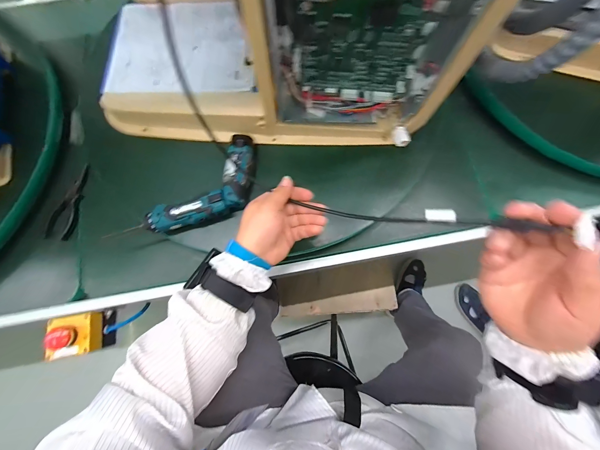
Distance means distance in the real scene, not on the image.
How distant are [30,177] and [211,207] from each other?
359mm

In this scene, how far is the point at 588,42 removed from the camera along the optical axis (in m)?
0.238

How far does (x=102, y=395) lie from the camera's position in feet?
0.850

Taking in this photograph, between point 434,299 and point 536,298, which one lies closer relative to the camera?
point 536,298

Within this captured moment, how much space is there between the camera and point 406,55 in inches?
13.99

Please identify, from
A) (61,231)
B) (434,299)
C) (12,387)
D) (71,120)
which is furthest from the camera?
(12,387)

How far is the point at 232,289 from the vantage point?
12.36 inches

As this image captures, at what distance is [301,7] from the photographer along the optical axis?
0.304m

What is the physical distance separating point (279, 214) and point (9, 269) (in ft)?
1.745

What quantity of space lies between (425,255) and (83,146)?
1074 mm

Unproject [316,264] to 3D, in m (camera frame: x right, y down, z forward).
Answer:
(0.032, 0.076, 0.483)

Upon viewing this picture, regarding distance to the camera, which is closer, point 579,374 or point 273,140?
point 579,374

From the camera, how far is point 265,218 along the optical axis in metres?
0.325

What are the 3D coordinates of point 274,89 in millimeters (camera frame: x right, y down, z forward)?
(-38, -199, 372)

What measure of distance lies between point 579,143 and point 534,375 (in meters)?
0.644

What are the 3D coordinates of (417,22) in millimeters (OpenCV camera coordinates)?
(143, -246, 308)

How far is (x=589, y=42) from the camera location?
0.779 feet

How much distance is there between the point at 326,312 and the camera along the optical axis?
805 mm

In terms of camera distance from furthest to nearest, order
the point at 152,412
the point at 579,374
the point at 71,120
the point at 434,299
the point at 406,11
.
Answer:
1. the point at 434,299
2. the point at 71,120
3. the point at 406,11
4. the point at 152,412
5. the point at 579,374

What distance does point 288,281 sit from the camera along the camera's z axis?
31.25 inches

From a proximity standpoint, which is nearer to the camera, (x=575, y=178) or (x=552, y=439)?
(x=552, y=439)

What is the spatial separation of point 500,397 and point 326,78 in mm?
461

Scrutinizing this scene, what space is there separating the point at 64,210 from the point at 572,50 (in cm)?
76.6
